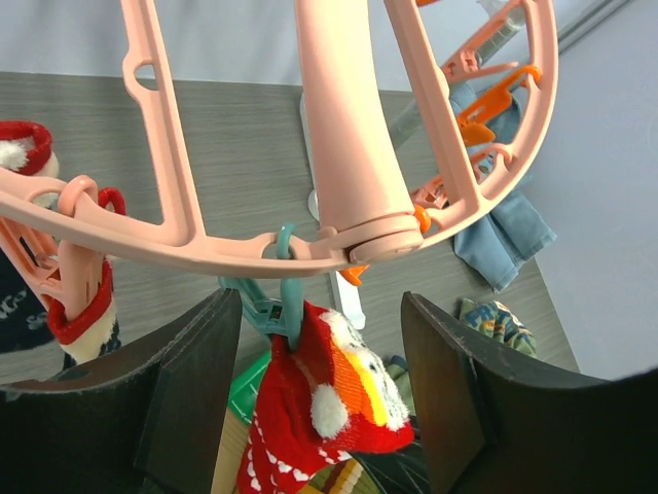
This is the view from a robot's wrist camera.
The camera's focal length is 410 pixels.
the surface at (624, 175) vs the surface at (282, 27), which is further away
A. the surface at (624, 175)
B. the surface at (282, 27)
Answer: A. the surface at (624, 175)
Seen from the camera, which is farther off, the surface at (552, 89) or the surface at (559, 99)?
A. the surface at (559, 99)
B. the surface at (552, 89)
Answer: A. the surface at (559, 99)
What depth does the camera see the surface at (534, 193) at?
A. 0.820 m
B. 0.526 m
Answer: A. 0.820 m
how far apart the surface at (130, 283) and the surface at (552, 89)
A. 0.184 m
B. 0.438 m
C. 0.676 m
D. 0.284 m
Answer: B. 0.438 m
